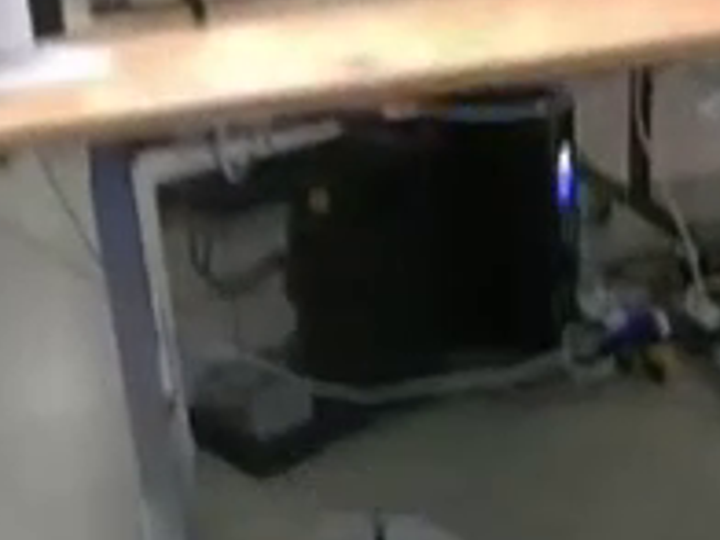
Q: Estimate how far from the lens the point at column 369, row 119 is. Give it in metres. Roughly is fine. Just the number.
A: 2.2
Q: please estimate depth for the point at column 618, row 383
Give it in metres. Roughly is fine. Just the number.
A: 2.4
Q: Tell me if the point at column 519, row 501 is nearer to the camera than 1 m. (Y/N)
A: N
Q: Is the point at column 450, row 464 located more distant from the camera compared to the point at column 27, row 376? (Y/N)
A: N
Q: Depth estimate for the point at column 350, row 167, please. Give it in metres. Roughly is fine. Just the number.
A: 2.1
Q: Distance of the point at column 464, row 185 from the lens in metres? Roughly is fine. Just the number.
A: 2.4
